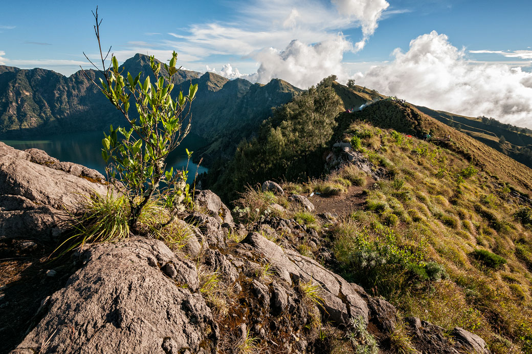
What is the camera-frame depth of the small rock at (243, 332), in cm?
274.8
